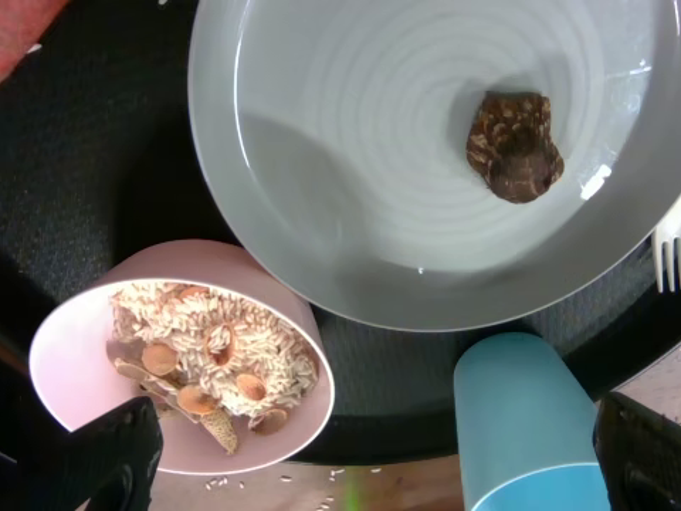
The estimated width of the brown scrap is 30mm.
Comparing how far the brown scrap and the white plate are from the camera, the farther is the white plate.
The camera is separated from the round black tray by 186mm.
